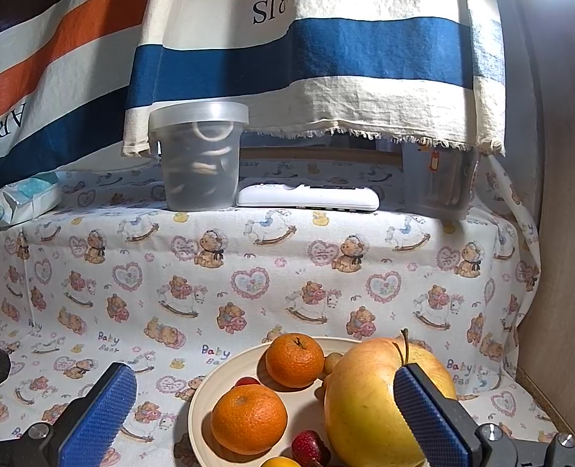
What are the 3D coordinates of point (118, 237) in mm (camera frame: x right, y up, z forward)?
(-173, 0, 287)

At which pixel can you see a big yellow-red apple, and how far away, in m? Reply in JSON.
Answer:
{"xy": [359, 415], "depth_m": 0.141}

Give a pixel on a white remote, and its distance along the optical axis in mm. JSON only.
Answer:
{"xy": [308, 198], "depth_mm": 297}

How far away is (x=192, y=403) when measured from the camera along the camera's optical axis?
0.19 meters

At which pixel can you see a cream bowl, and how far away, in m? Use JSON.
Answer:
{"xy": [225, 374], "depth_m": 0.237}

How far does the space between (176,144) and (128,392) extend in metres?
0.25

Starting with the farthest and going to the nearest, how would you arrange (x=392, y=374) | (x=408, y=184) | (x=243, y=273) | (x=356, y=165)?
(x=356, y=165) > (x=408, y=184) > (x=243, y=273) > (x=392, y=374)

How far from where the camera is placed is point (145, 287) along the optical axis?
0.30 meters

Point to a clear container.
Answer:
[440,177]

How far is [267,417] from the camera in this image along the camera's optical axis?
16.6cm

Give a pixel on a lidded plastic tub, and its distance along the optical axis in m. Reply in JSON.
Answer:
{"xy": [202, 157], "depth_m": 0.286}

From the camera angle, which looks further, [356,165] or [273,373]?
[356,165]

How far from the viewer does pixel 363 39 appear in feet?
0.77

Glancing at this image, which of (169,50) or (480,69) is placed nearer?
(480,69)

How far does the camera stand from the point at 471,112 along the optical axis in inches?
8.62

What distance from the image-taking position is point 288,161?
0.44 metres

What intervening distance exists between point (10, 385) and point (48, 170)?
11.05 inches

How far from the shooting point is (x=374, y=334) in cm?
29.6

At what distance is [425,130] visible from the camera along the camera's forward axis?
23.4 cm

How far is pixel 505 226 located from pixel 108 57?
0.49 metres

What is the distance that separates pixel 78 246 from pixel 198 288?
0.15 m

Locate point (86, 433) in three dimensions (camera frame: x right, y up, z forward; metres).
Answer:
(-0.052, -0.050, 0.055)
